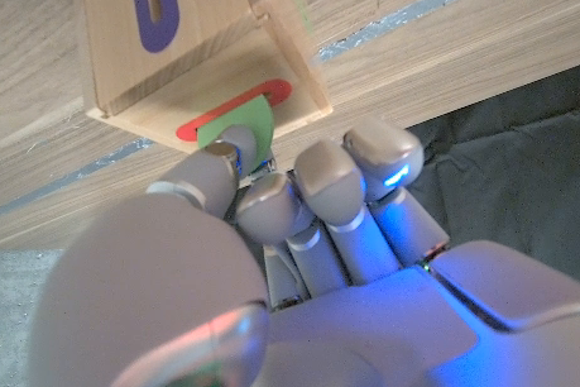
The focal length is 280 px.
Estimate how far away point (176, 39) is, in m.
0.109
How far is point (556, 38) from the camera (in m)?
0.340
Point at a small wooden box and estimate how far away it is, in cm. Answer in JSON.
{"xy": [191, 47], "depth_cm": 10.6}
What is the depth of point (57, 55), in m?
0.190
